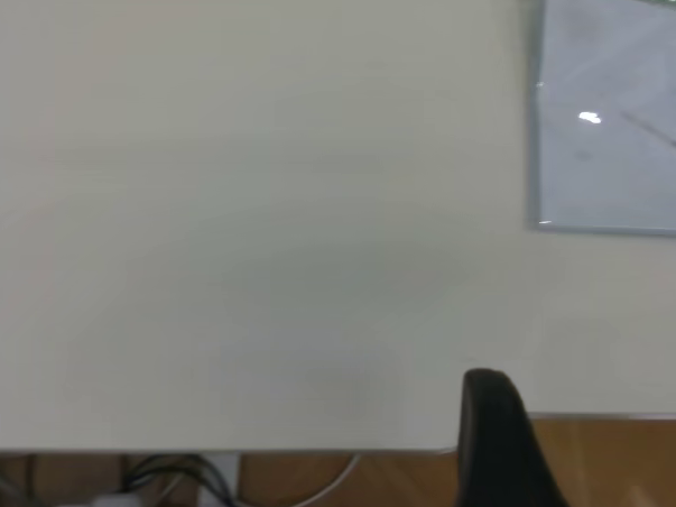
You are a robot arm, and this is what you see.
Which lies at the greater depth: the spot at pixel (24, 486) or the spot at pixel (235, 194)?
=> The spot at pixel (24, 486).
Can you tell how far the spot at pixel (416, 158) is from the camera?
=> 21.2 inches.
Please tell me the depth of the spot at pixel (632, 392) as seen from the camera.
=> 18.4 inches.
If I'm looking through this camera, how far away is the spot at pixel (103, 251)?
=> 19.7 inches.
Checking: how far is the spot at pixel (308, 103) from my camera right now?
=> 21.9 inches.
